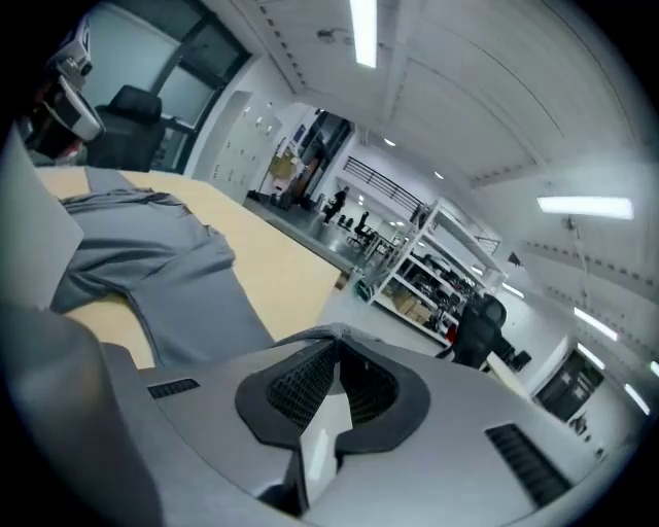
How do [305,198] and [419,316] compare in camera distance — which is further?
[305,198]

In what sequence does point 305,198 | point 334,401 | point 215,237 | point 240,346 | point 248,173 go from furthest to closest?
point 305,198 > point 248,173 > point 334,401 > point 215,237 > point 240,346

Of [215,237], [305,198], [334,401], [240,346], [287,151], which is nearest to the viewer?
[240,346]

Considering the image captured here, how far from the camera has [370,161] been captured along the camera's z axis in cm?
454.4

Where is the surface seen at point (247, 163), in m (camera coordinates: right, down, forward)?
(-1.402, -1.550, 1.984)

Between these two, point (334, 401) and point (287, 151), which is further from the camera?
point (287, 151)

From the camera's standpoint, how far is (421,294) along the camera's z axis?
7.400 feet

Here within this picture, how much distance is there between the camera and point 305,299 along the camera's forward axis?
15.51 inches

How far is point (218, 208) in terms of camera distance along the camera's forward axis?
0.560 metres

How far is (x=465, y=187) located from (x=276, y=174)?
3.998 meters

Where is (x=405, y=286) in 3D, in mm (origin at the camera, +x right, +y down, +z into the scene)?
(1180, 422, 2585)

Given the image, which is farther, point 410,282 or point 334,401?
point 410,282

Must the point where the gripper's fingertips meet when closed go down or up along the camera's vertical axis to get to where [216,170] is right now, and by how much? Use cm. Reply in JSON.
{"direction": "up", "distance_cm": 128.2}

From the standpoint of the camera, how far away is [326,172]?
15.722 feet

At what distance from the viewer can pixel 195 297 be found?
0.661 feet

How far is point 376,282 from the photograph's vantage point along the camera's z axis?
9.258 feet

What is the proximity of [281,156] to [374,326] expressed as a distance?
371.4cm

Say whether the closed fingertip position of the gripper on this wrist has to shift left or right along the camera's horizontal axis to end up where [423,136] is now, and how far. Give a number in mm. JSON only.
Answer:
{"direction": "right", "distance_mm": 1443}

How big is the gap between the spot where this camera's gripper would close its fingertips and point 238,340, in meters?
0.182

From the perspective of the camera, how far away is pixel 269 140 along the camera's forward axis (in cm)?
203.8

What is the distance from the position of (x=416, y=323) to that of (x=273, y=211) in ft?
11.530

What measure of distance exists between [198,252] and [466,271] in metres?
3.123

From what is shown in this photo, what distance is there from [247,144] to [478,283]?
4.494 m

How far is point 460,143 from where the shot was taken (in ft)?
5.167

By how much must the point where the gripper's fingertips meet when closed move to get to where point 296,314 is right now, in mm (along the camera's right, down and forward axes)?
(-84, 60, 218)

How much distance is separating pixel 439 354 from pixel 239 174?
132.67 inches

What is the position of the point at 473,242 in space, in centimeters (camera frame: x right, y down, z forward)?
(219.0, -32.7, 204.4)
